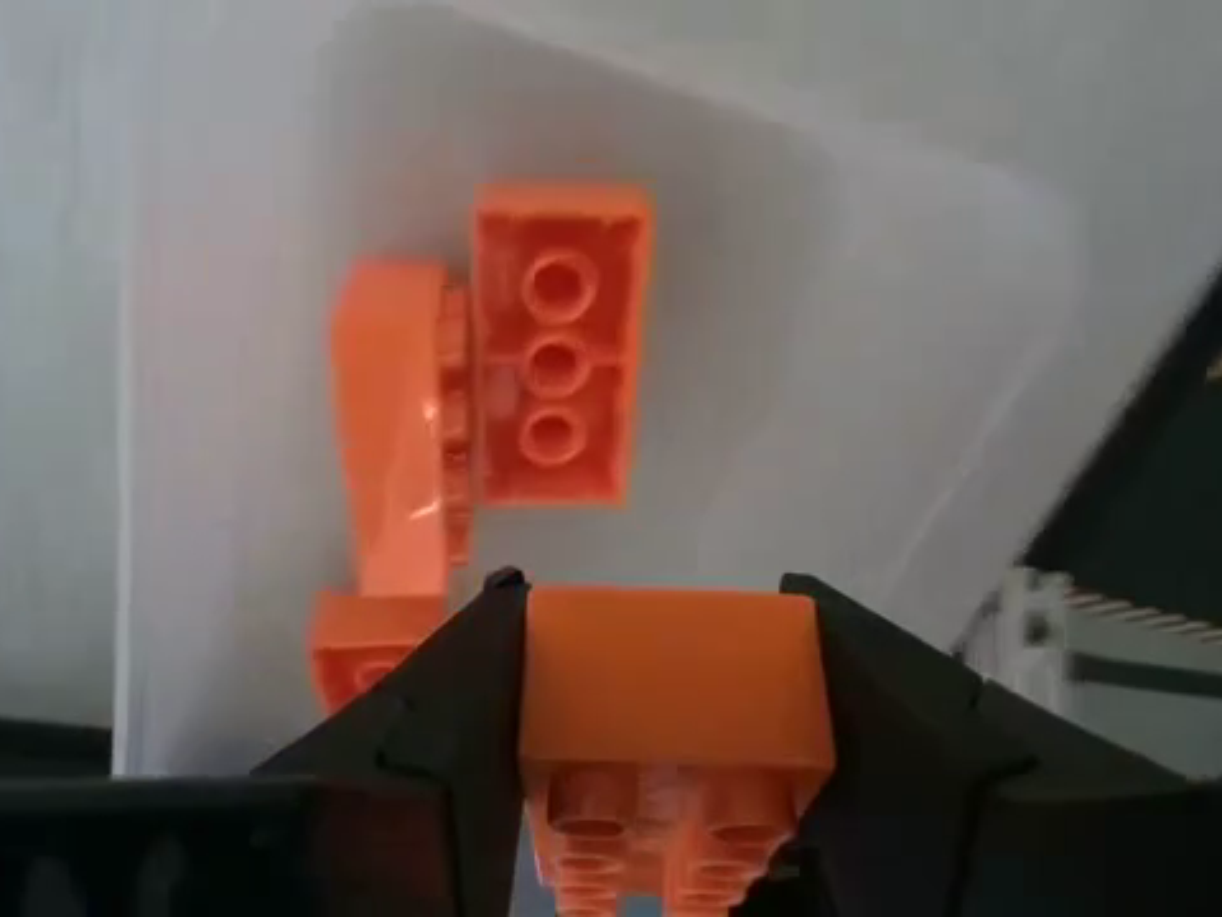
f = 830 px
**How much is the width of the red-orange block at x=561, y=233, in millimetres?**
29 millimetres

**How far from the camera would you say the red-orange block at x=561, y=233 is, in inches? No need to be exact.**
5 inches

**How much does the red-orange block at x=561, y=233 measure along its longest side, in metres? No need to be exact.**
0.06 metres

